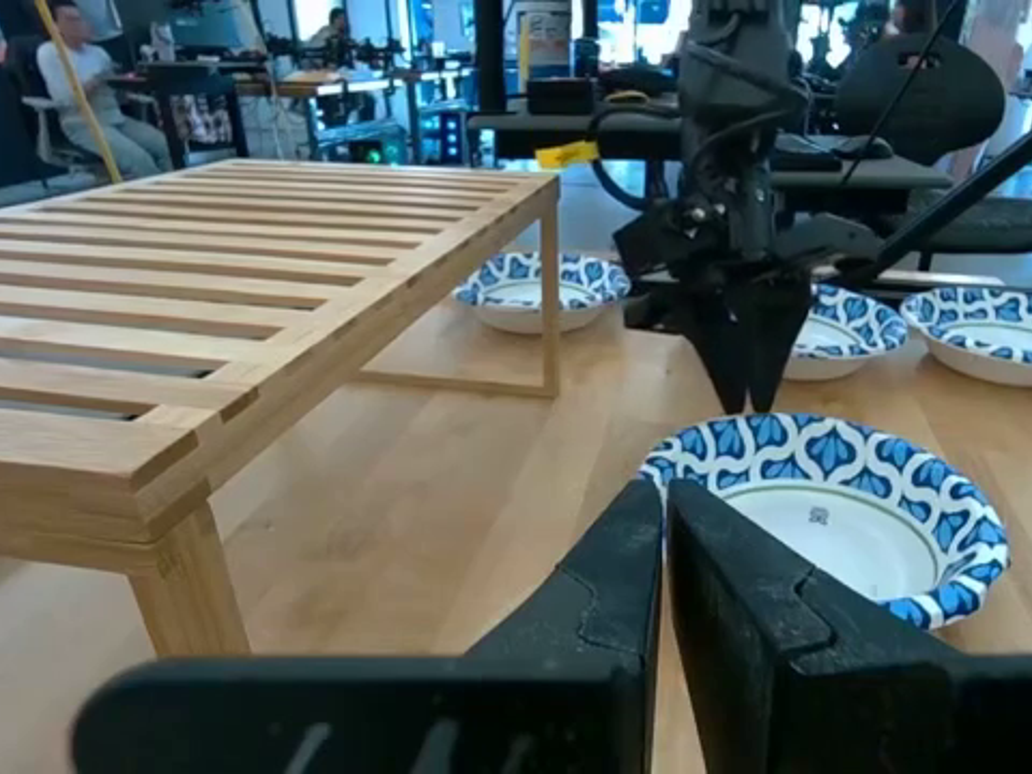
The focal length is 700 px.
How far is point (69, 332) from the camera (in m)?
0.210
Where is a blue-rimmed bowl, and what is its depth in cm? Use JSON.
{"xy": [1020, 340], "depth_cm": 63.0}
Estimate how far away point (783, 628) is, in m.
0.061
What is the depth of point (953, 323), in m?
0.662
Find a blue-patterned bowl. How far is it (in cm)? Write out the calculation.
Pixel: (882, 514)
Edge pixels: (702, 424), (996, 578)
Size in pixels = √((996 − 702)² + (578 − 424)²) = 332 px
Physical size ≈ 17.2 cm
Distance = focal length × physical size ÷ size in pixels = 700 × 17.2 ÷ 332 = 36.3 cm
